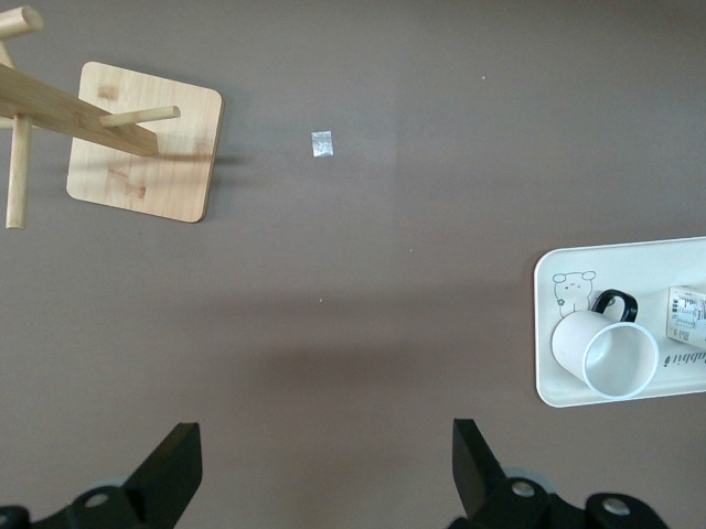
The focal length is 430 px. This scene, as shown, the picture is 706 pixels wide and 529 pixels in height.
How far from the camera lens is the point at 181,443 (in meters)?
0.13

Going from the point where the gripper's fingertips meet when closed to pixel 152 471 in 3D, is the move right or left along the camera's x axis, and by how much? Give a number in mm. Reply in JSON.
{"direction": "left", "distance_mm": 46}

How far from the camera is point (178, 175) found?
1.654 ft

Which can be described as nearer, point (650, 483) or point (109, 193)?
point (109, 193)

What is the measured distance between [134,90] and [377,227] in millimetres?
326

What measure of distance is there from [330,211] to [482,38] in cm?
28.1

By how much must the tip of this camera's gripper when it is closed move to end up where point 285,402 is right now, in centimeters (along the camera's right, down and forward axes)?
(-8.4, 11.4, 39.9)

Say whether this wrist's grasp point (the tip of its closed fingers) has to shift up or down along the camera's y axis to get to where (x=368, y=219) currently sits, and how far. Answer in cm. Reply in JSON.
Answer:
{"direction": "up", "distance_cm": 12.4}

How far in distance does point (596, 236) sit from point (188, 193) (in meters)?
0.52

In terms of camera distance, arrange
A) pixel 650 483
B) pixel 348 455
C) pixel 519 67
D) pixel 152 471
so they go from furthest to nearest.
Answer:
pixel 650 483 → pixel 348 455 → pixel 519 67 → pixel 152 471

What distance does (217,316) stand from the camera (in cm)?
54.2

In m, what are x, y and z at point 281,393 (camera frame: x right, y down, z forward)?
(-0.098, 0.164, 0.561)

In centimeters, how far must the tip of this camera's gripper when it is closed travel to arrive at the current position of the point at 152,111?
31.8

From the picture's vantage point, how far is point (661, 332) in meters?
0.58

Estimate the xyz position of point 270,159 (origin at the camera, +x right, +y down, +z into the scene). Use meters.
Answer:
(-0.104, -0.134, 0.520)

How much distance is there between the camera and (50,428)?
1.796 ft

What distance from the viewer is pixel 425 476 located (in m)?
0.59

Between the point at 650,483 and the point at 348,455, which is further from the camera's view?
the point at 650,483

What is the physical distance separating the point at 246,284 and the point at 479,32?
422 mm

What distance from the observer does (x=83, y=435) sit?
551mm

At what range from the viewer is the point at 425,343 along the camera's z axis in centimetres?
56.4

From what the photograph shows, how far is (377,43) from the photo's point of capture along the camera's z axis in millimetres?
509

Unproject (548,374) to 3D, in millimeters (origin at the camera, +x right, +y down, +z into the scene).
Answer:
(263, 143, 581)

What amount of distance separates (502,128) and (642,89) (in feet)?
0.61

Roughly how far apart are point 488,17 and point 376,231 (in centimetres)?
29.3

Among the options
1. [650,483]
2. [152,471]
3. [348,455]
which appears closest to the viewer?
[152,471]

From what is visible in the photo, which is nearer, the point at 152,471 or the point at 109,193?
the point at 152,471
